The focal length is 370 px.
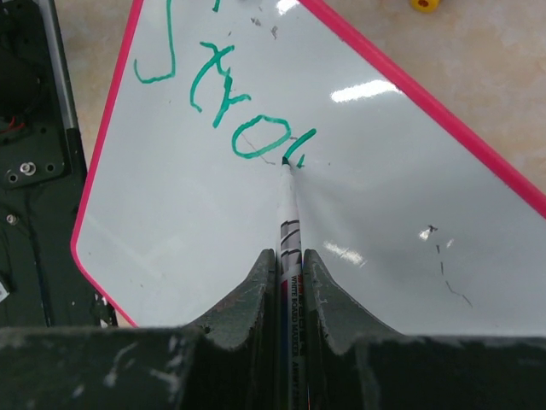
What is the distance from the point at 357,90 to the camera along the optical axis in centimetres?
15.1

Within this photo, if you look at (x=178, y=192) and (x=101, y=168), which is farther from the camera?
(x=101, y=168)

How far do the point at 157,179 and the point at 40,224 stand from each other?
0.738ft

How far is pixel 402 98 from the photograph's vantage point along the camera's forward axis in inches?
5.61

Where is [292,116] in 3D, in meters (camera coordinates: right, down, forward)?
(0.009, -0.041, 0.172)

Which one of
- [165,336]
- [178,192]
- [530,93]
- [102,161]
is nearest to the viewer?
[165,336]

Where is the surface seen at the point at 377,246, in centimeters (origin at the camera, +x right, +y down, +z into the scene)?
(5.0, 2.0, 17.2)

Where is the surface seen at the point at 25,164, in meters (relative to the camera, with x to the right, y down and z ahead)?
(-0.248, -0.041, 0.388)

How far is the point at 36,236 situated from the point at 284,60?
344 millimetres

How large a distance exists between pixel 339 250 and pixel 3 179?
1.230 feet

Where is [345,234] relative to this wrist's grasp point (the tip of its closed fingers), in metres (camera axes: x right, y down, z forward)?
(0.027, -0.007, 0.030)

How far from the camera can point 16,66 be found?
36.3 cm

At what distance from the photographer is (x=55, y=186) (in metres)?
0.394

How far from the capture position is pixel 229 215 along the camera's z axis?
0.216 meters

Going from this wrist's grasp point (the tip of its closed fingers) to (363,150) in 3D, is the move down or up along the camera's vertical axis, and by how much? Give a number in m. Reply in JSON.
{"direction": "up", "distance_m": 0.045}

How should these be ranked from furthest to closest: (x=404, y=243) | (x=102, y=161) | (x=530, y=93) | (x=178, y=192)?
(x=530, y=93) → (x=102, y=161) → (x=178, y=192) → (x=404, y=243)

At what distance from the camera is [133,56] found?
0.693 feet

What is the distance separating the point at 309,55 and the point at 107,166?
6.67 inches

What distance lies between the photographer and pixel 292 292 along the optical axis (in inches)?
4.42

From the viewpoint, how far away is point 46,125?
1.292ft

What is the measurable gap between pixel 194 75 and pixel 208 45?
0.018 meters

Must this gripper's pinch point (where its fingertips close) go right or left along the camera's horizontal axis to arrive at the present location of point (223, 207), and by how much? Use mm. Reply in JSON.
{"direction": "left", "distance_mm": 37}

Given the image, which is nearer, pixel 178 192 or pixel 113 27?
pixel 178 192

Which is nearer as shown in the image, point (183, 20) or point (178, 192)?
point (183, 20)

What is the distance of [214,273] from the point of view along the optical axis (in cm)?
24.0

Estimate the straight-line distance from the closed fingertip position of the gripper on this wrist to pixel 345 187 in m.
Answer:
0.045

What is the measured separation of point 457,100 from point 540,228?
0.832ft
